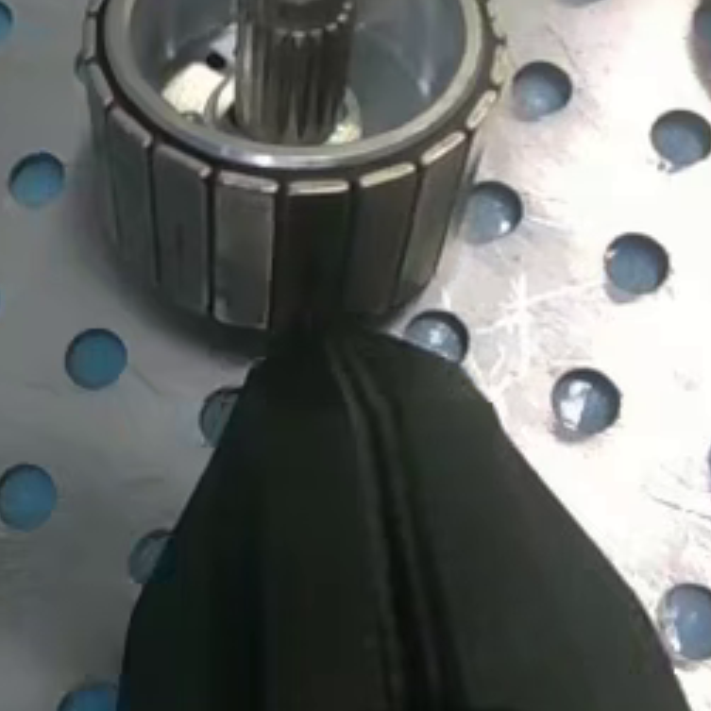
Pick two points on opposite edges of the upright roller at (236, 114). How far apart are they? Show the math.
Real size ≈ 3.5 cm
Opposite edges: (92, 114), (488, 114)
Size in the image = 488 - 92 = 396 px
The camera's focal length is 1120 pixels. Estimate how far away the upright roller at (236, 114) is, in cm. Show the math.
Distance from the camera = focal length · real size / size in the image = 1120 · 3.5 / 396 = 9.9 cm
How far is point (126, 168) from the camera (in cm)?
9.9
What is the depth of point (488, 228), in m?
0.114
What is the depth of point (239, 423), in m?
0.092
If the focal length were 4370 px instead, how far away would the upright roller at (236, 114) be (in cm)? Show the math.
Distance from the camera = focal length · real size / size in the image = 4370 · 3.5 / 396 = 38.6 cm
